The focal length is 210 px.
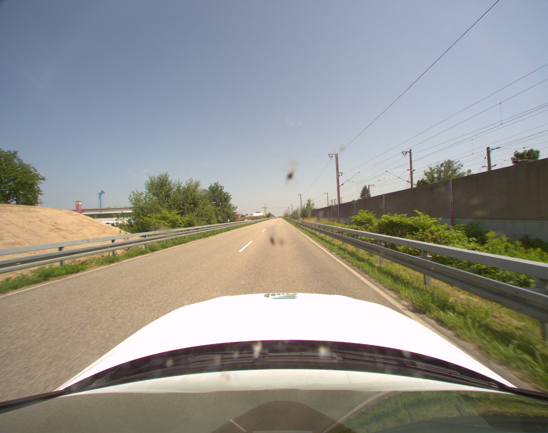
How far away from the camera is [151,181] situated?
21005 mm

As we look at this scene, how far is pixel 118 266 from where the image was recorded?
689 cm

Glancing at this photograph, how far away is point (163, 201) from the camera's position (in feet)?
68.6

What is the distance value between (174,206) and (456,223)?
22045mm

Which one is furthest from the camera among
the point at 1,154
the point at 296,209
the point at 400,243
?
the point at 296,209

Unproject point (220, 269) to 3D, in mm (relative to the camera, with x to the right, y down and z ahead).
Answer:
(-1714, 1589, 6108)

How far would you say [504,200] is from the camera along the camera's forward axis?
898 centimetres

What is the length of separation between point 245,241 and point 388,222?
8.38 m

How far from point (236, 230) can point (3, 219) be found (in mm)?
17191

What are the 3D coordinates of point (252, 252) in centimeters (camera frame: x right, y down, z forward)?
(-109, 160, 892)

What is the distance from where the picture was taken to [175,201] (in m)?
21.0

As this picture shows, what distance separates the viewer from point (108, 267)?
6.76m

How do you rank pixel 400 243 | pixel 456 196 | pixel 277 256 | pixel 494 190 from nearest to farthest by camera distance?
pixel 400 243 → pixel 277 256 → pixel 494 190 → pixel 456 196

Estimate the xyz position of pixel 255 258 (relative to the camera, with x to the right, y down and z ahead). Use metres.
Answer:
(-0.81, 1.58, 7.54)

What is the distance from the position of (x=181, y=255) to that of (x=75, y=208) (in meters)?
80.4

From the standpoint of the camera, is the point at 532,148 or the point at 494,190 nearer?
the point at 494,190

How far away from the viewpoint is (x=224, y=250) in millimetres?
9542

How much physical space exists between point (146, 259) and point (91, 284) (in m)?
3.11

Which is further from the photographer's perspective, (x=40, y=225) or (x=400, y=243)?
(x=40, y=225)

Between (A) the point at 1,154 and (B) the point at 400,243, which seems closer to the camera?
(B) the point at 400,243

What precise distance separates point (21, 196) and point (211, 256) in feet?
150

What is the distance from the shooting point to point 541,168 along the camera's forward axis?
7691 millimetres

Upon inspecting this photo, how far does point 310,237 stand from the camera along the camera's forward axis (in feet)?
49.2
